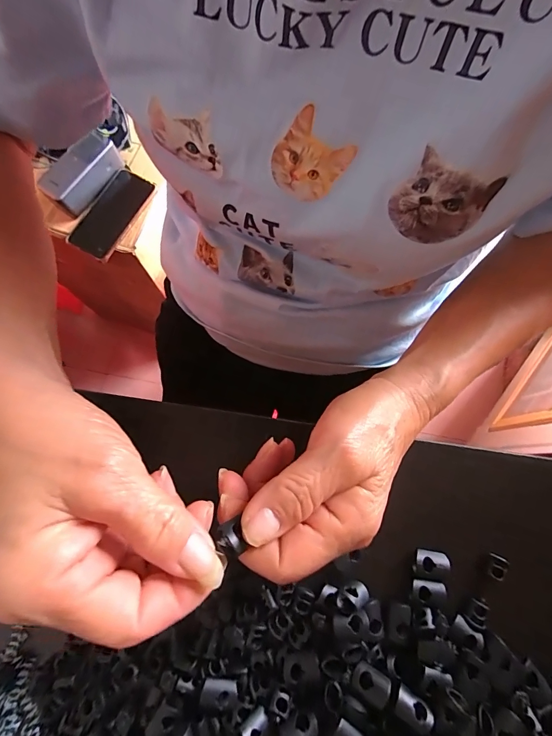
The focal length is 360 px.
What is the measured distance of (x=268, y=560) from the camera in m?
0.16

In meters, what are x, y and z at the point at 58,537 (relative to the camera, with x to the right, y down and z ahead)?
(-0.077, 0.060, 0.128)

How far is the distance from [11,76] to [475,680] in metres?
0.42

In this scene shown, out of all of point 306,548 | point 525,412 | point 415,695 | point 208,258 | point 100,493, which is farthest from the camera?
point 525,412

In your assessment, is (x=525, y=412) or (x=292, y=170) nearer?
(x=292, y=170)

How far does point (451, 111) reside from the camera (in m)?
0.17

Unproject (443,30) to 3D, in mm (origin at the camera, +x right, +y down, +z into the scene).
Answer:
(75, -151, 161)

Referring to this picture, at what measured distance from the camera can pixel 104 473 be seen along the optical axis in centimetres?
13.4

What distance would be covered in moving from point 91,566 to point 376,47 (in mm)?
258

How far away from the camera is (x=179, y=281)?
1.255ft

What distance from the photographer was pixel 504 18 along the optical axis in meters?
0.15

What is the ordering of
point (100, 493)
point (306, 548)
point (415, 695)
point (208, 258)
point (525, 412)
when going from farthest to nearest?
point (525, 412) > point (208, 258) > point (415, 695) > point (306, 548) > point (100, 493)

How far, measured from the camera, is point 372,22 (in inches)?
6.58

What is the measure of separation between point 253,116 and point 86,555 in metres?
0.23

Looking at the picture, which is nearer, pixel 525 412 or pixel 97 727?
pixel 97 727

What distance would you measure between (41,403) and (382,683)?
0.22 meters

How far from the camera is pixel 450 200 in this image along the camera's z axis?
0.19m

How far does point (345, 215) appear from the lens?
0.22 meters

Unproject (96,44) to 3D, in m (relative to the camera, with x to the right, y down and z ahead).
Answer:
(-0.092, -0.166, 0.185)

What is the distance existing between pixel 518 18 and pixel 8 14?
0.789 ft

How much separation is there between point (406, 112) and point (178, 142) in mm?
128

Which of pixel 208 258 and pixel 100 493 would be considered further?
pixel 208 258

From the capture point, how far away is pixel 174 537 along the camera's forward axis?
0.467ft
